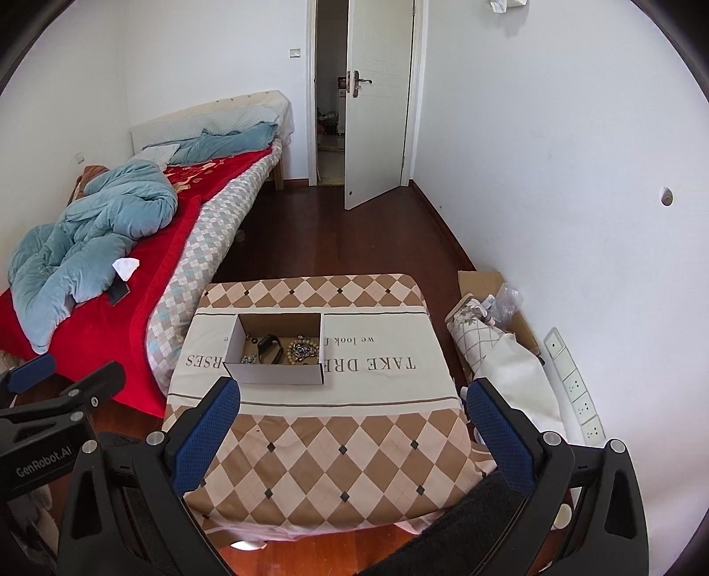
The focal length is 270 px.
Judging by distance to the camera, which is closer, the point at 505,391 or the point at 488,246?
the point at 505,391

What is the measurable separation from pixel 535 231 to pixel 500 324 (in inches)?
16.12

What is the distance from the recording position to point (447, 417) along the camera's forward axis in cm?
45.2

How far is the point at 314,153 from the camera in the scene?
2.18m

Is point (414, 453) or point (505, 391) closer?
point (414, 453)

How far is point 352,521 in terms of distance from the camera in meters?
0.32

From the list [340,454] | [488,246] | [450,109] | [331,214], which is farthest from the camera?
[331,214]

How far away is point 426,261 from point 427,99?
1.41 meters

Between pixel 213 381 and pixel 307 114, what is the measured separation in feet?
7.41

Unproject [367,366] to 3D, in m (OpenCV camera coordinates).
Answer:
(0.029, 0.129, 0.535)

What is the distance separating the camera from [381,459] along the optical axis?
0.40 metres

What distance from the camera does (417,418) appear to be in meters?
0.45

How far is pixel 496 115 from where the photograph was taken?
94.4 centimetres

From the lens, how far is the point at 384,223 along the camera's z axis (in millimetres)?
1886

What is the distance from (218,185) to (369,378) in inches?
47.04

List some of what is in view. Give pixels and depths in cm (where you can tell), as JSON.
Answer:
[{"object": "power strip", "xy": [576, 390], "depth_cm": 64.0}, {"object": "beaded bracelet", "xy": [302, 348]}, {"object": "black band", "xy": [266, 345]}, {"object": "checked cloth", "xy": [337, 448], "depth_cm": 41.3}, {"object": "small open cardboard box", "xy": [277, 373], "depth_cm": 46.7}]

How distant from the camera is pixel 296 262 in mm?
1538

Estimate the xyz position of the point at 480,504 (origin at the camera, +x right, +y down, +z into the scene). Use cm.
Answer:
(21.1, 33.4, 32.0)
